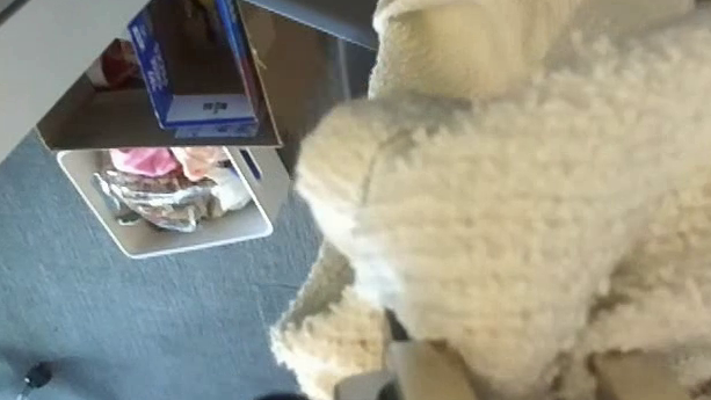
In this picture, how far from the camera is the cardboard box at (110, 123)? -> That's 1.523 m.
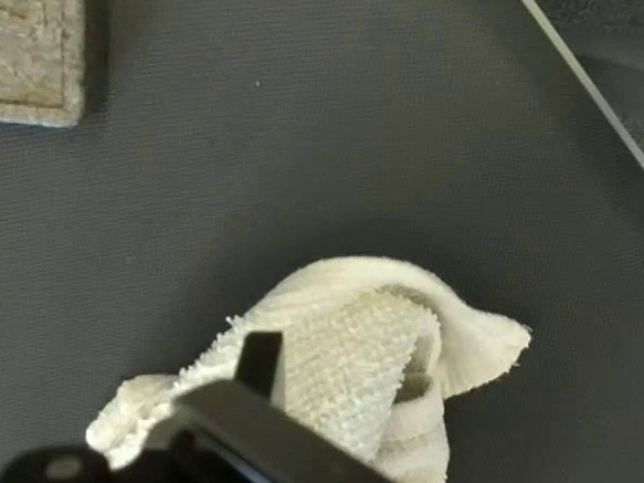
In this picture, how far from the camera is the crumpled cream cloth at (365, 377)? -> That's 0.268 m.
